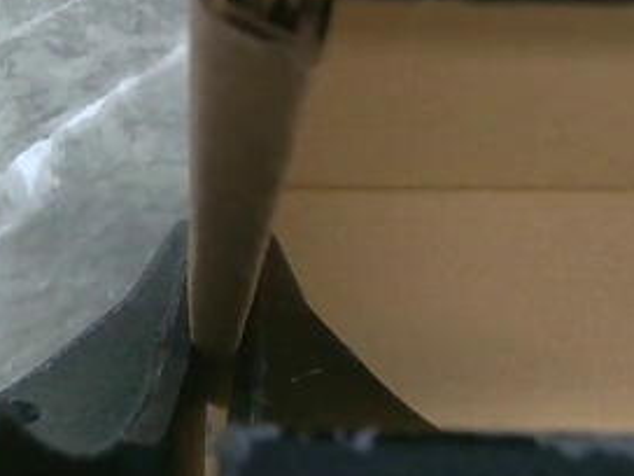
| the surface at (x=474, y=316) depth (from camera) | 0.221 m |
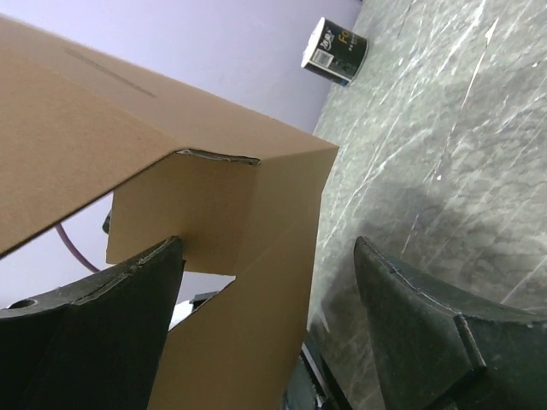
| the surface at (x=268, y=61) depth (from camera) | 0.825 m |
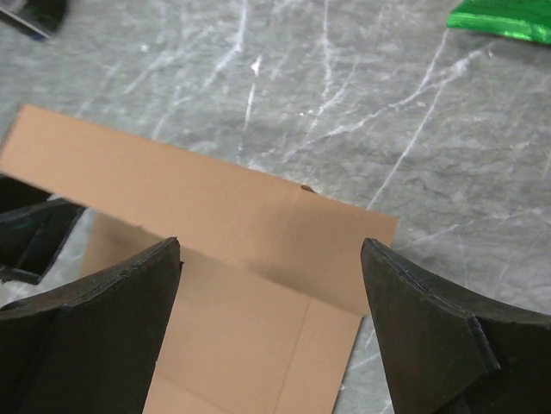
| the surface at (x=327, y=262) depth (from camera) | 0.186 m |
